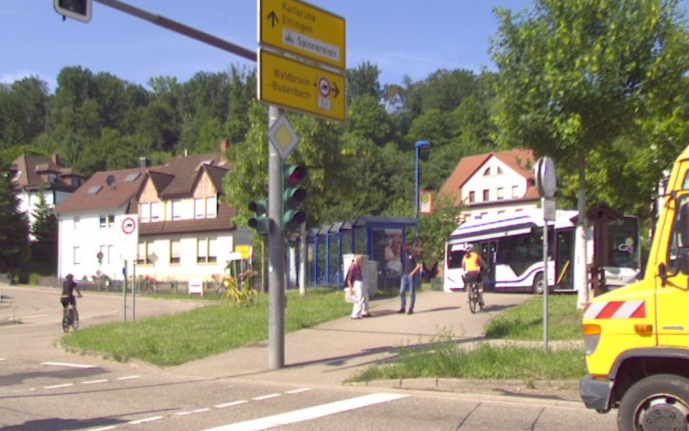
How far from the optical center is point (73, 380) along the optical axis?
13719 mm

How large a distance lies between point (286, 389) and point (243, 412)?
7.89 ft

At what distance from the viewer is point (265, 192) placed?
26079mm

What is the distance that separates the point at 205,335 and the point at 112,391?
305 inches

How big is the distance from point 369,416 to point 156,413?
2.78 metres

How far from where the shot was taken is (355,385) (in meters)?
11.8

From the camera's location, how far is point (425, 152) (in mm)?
28626

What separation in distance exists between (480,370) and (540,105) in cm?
735

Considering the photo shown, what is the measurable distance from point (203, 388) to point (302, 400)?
2.59m

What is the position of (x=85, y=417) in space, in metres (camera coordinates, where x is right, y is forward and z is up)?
(-3.33, 9.95, -2.51)

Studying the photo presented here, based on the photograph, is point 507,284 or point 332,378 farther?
point 507,284

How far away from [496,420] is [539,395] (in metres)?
1.84

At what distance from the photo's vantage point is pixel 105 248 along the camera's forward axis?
6585 centimetres

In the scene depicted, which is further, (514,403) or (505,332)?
(505,332)

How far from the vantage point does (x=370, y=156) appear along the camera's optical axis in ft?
91.9

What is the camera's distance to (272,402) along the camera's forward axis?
1065 centimetres

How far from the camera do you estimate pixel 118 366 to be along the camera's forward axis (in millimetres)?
15490

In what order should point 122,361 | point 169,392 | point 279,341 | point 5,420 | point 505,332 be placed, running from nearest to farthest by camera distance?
1. point 5,420
2. point 169,392
3. point 122,361
4. point 505,332
5. point 279,341

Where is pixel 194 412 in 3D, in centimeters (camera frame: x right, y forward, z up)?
(-194, 1003, -245)

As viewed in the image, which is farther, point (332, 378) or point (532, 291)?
point (532, 291)

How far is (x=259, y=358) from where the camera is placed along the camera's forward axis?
16123 mm

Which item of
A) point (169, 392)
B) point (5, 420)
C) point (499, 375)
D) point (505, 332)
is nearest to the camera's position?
point (5, 420)

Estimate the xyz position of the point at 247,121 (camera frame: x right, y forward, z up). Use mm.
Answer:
(-3396, 27789, 3126)
